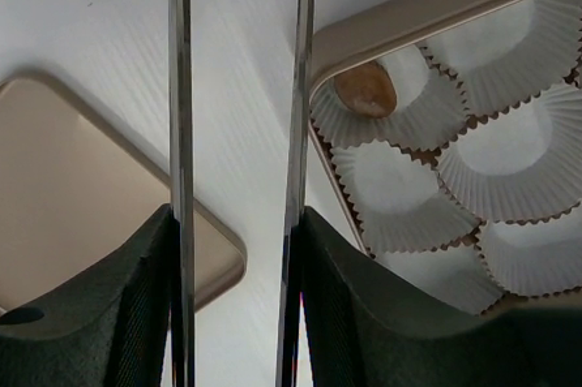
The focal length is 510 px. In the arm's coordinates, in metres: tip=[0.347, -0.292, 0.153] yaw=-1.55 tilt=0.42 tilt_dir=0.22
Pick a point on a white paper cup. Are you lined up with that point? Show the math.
White paper cup: at (561, 254)
Where the gripper would land: (261, 74)
Offset right in the picture ≈ 0.173 m
Offset up in the picture ≈ -0.097 m
Picture right, in the arm's axes = (cos(yaw), sin(yaw)) = (cos(-1.55), sin(-1.55)) = (0.021, -1.000)
Picture up, in the arm's axes = (-sin(yaw), cos(yaw)) = (1.000, 0.021)
Move = offset right × picture right + offset up × picture up = 0.173 × (0.021, -1.000) + (-0.097) × (1.000, 0.021) = (-0.093, -0.175) m
Goal = tip + move = (0.347, -0.292) + (-0.093, -0.175) = (0.254, -0.467) m
Length of the move = √((-0.093)² + (-0.175)²) = 0.198 m
Lined up (within 0.02 m)? 0.198 ≥ 0.02, so no
